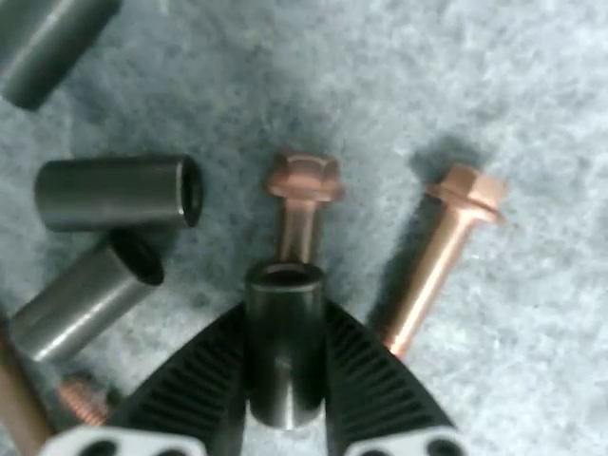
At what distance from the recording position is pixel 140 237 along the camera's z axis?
0.111m

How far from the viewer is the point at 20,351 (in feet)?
0.382

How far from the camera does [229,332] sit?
0.102m

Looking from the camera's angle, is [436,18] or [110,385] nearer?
[436,18]

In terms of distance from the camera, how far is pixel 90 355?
0.118m

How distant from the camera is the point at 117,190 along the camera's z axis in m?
0.095

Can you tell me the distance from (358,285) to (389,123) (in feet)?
0.138

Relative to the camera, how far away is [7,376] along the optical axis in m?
0.111

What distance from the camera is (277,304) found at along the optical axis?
9.0 cm

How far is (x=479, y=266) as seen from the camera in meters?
0.112

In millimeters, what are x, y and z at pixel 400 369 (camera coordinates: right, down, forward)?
(19, 30, 93)

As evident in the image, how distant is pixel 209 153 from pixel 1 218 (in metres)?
0.057

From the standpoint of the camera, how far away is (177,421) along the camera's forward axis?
0.256 feet

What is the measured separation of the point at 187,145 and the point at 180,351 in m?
0.049

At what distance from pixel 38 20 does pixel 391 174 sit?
0.275ft

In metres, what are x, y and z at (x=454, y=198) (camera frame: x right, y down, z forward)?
(0.033, -0.007, 0.101)

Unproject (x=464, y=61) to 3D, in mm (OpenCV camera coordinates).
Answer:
(35, -39, 101)

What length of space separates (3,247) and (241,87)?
2.96 inches

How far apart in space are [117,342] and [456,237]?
93 millimetres
